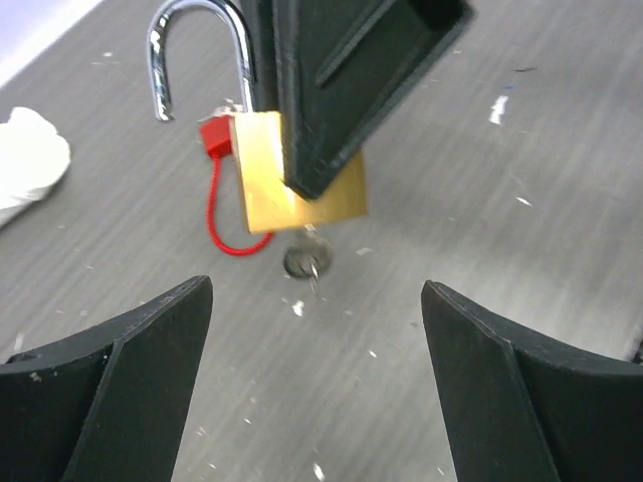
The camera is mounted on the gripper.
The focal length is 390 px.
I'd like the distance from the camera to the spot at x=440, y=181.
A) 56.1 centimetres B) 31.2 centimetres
B) 31.2 centimetres
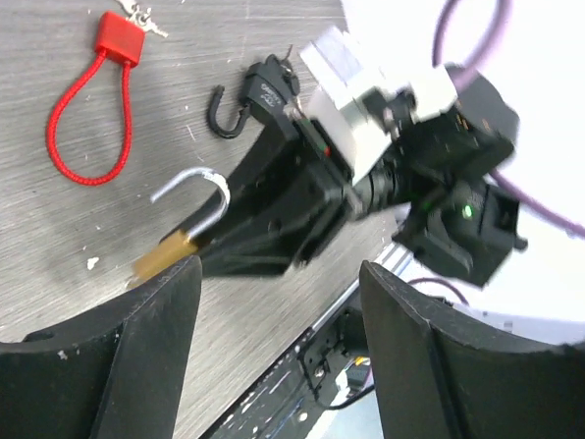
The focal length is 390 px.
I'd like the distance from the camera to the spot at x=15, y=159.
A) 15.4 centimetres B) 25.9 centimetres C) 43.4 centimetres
B) 25.9 centimetres
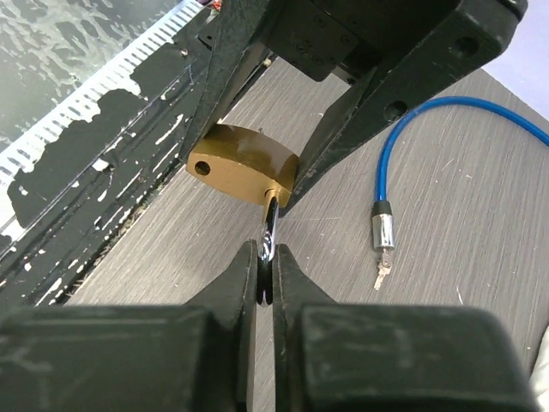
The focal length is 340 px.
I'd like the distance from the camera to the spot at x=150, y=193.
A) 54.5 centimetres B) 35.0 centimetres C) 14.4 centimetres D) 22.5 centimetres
B) 35.0 centimetres
